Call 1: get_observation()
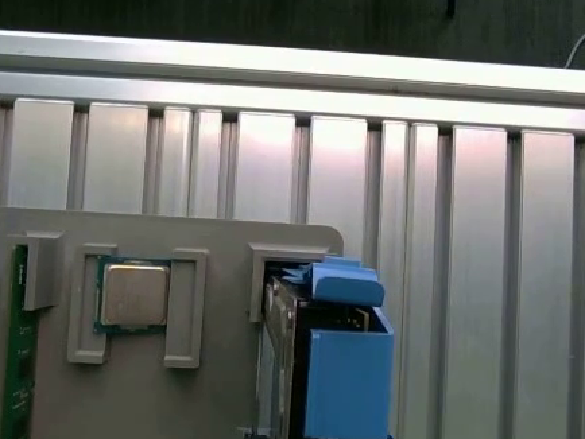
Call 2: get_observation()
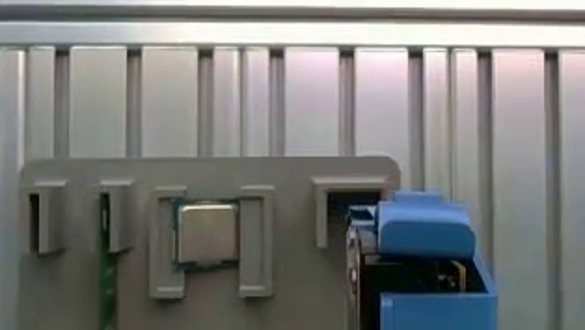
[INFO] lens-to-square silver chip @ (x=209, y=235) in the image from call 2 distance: 0.39 meters
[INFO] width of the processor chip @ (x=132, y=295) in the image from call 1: 0.03 meters
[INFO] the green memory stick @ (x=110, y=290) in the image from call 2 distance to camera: 0.39 meters
